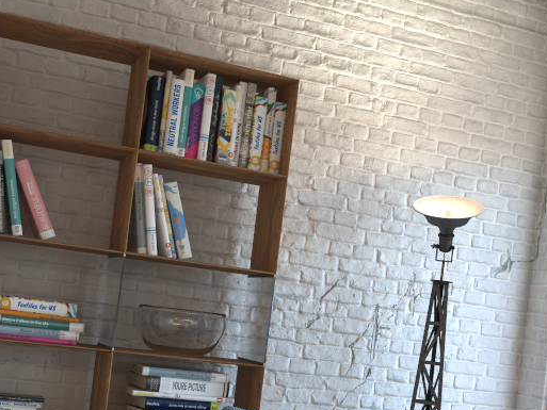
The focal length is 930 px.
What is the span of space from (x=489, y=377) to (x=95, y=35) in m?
2.62

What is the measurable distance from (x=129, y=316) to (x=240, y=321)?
20.7 inches

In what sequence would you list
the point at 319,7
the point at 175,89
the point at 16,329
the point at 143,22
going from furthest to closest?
the point at 319,7, the point at 143,22, the point at 175,89, the point at 16,329

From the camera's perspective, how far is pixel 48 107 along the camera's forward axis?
4.16m

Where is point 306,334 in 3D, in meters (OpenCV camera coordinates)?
(0.16, 0.63, 4.48)

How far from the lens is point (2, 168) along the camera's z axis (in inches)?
148

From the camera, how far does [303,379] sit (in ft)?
14.6

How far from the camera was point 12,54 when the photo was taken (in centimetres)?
412

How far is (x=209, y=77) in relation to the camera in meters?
4.06

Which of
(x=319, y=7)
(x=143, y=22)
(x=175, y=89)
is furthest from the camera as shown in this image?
(x=319, y=7)

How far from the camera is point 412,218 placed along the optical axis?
4.72 metres

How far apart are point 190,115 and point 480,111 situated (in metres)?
1.68

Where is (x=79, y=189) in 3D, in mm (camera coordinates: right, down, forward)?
(-856, -65, 4175)

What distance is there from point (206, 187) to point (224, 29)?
744 mm

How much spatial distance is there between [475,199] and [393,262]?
578 millimetres

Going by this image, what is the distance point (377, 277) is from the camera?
4.64 meters

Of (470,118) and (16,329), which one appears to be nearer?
(16,329)

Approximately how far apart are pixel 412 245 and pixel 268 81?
117cm

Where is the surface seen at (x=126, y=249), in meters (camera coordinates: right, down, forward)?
(-0.66, 0.21, 4.22)

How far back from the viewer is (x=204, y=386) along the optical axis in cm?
396

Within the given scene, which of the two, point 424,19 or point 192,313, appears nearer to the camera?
point 192,313

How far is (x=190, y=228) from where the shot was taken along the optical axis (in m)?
4.33

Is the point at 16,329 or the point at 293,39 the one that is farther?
the point at 293,39
